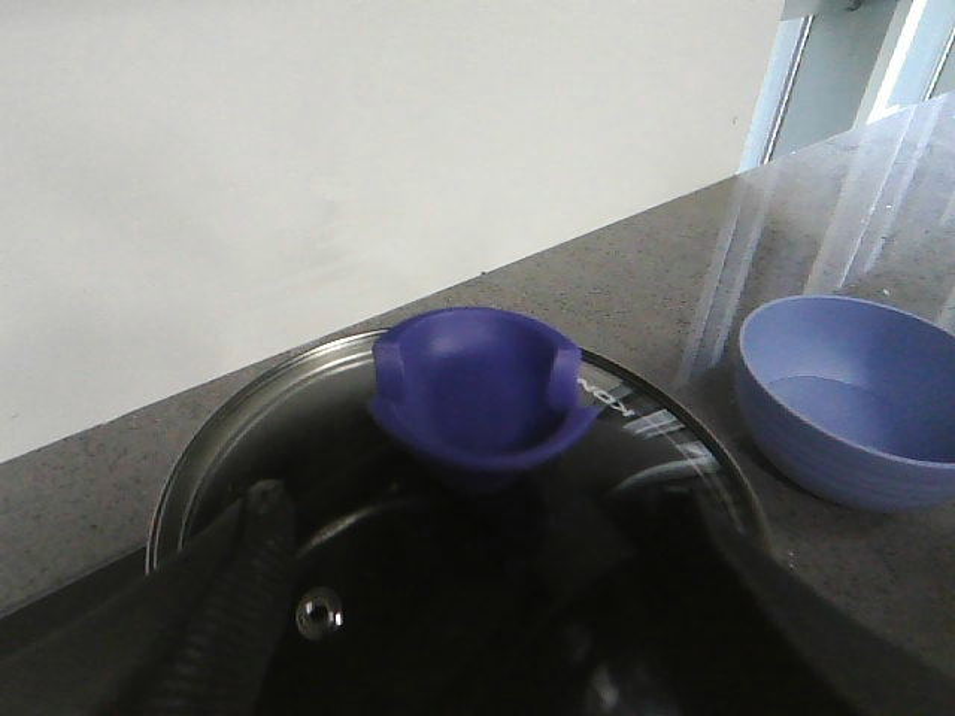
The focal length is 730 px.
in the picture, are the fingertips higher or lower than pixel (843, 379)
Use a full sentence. The fingertips are lower in the picture.
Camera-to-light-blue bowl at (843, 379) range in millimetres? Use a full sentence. The camera sees the light-blue bowl at (843, 379) at a depth of 488 mm.
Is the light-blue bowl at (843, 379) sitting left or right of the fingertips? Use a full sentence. The light-blue bowl at (843, 379) is positioned to the gripper's right.
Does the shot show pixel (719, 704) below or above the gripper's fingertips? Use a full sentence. Pixel (719, 704) appears below the gripper's fingertips in the shot.
